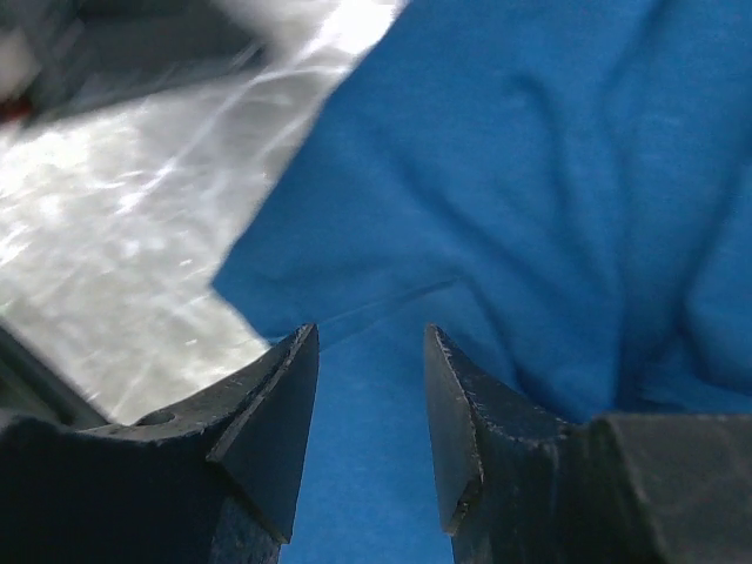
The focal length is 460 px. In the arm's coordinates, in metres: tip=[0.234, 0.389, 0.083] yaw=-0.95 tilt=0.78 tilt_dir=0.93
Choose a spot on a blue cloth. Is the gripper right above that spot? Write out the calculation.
Blue cloth: pixel (523, 179)
Where the gripper would land: (412, 303)
Offset right in the picture: about 0.045 m
Offset up in the picture: about 0.053 m
Picture right, in the arm's axes = (cos(yaw), sin(yaw)) = (cos(-0.95), sin(-0.95)) = (0.582, -0.813)
Picture up, in the arm's axes = (-sin(yaw), cos(yaw)) = (0.813, 0.582)
Move = offset right * picture right + offset up * picture up = 0.045 * (0.582, -0.813) + 0.053 * (0.813, 0.582) = (0.069, -0.006) m
New position = tip + move = (0.234, 0.389) + (0.069, -0.006) = (0.303, 0.383) m
Distance to move = sqrt(0.069^2 + (-0.006)^2) = 0.069 m
Lined up (within 0.02 m)? 0.069 >= 0.02, so no
